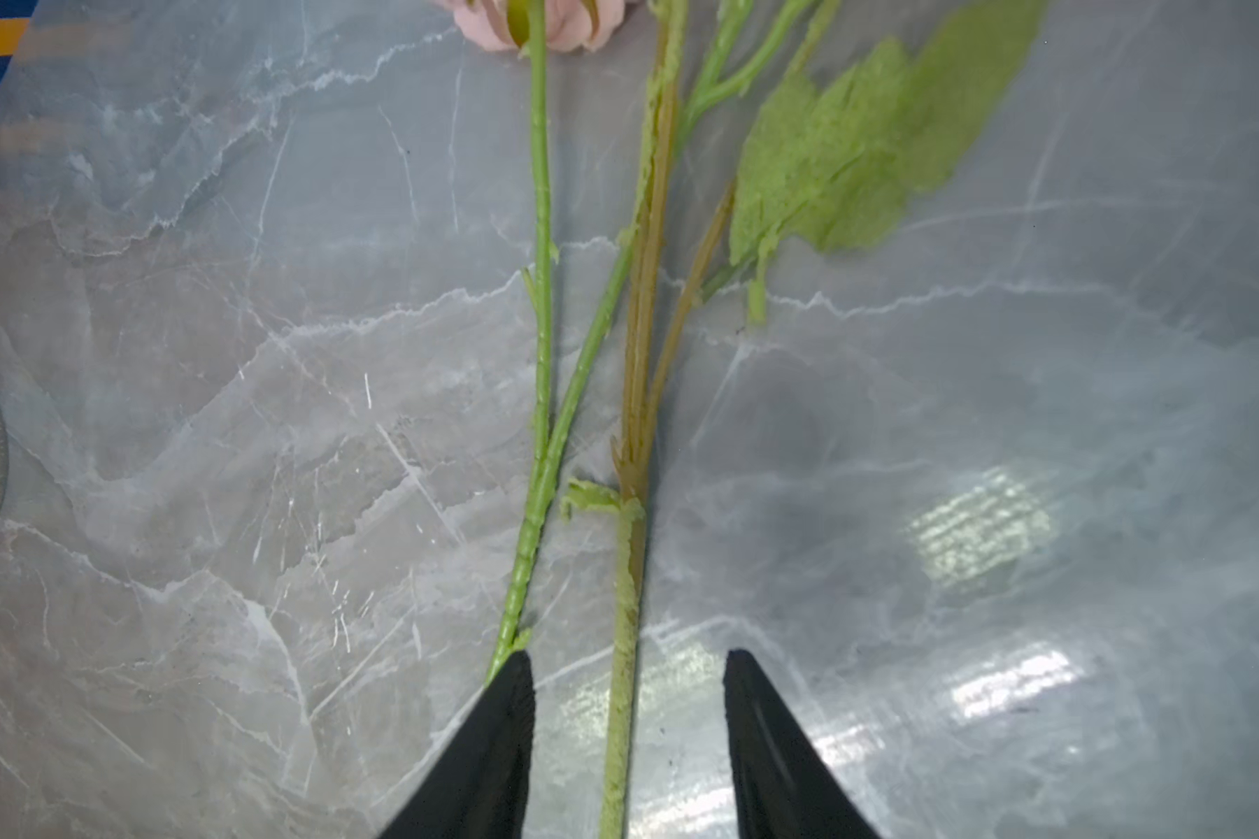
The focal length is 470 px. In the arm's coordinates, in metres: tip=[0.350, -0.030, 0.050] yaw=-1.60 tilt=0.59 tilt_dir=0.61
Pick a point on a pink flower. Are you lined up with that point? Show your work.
Pink flower: pixel (572, 27)
Where the gripper would land: (675, 600)
Offset right in the image ≈ -0.027 m
Offset up in the image ≈ 0.151 m
Image right, in the arm's axes = (cos(yaw), sin(yaw)) = (cos(-1.60), sin(-1.60)) = (-0.029, -1.000)
Image up, in the arm's axes = (-sin(yaw), cos(yaw)) = (1.000, -0.029)
Move = offset right × image right + offset up × image up = -0.027 × (-0.029, -1.000) + 0.151 × (1.000, -0.029) = (0.152, 0.023) m
Goal = tip + move = (0.350, -0.030) + (0.152, 0.023) = (0.502, -0.007) m
Distance to move = √(0.152² + 0.023²) = 0.154 m
Lined up (within 0.02 m)? 0.154 ≥ 0.02, so no
